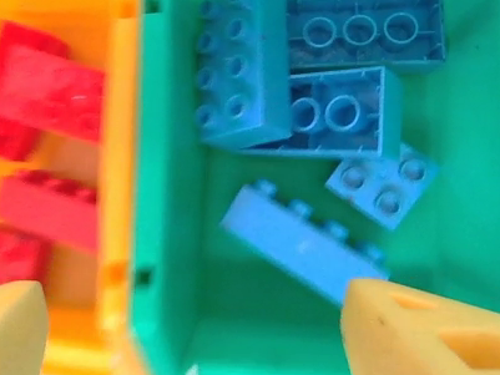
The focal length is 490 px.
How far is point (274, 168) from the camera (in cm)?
22.3
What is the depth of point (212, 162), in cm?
22.9
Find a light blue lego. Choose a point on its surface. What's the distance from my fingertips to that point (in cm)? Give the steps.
Where the fingertips would meet: at (192, 306), depth ≈ 9.3 cm
Light blue lego: at (242, 50), depth ≈ 18.9 cm
Ahead = object depth - fingertip depth = 18.9 - 9.3 = 9.6 cm
Right of the fingertips ≈ 2.1 cm
Down from the fingertips ≈ -6.2 cm
Straight-line distance = sqrt(ahead^2 + right^2 + down^2) = sqrt(9.6^2 + 2.1^2 + (-6.2)^2) = 11.6 cm
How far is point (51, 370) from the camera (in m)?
0.199
